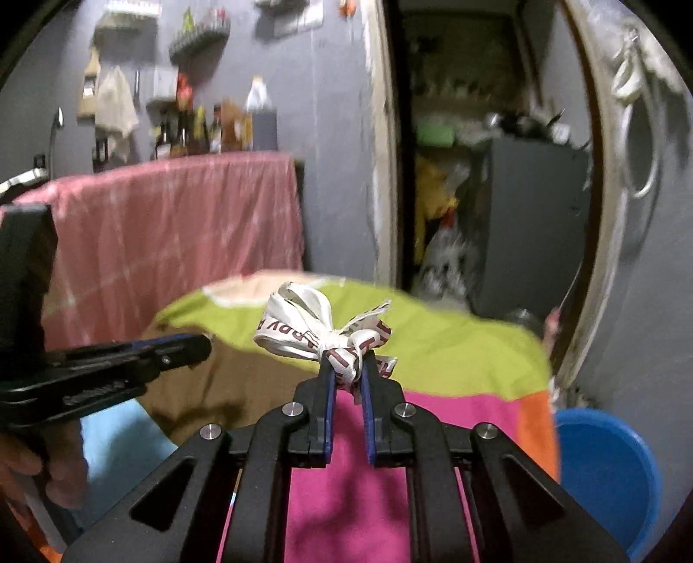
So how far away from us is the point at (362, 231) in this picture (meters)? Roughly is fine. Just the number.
0.74
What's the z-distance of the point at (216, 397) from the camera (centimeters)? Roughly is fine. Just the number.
21
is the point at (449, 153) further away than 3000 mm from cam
No.
